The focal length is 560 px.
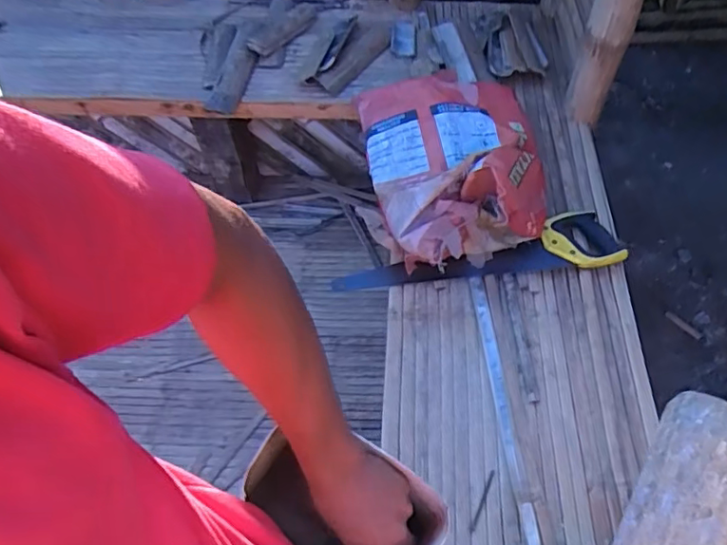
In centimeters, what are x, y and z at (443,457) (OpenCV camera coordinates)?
(13.6, 31.4, 94.7)

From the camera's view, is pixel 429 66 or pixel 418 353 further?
pixel 429 66

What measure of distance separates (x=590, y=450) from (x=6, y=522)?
923 millimetres

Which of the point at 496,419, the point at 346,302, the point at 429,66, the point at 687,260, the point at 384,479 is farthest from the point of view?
the point at 687,260

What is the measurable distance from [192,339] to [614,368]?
1.10m

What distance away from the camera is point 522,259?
1.16m

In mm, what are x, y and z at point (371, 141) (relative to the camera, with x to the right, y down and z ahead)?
(19, -301, 1298)

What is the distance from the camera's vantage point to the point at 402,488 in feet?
1.74

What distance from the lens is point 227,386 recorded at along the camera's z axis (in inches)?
60.70

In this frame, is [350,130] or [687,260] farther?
[687,260]

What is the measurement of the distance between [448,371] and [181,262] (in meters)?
0.78

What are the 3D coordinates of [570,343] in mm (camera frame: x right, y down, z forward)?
(400, 137, 1056)

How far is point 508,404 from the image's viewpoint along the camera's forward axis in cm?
99.0

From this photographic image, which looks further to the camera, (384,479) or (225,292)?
(384,479)

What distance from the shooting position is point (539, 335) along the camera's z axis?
42.36 inches

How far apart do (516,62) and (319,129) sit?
0.64 meters

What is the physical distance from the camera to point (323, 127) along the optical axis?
1781 millimetres

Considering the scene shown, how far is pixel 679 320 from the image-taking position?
198.0 cm

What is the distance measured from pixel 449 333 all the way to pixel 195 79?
3.433 ft

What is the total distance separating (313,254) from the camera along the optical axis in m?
1.79

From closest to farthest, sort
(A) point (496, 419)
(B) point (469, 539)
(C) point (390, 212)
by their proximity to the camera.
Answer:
(B) point (469, 539) → (A) point (496, 419) → (C) point (390, 212)

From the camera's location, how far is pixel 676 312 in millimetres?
1996

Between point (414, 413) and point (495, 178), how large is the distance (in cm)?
47.5
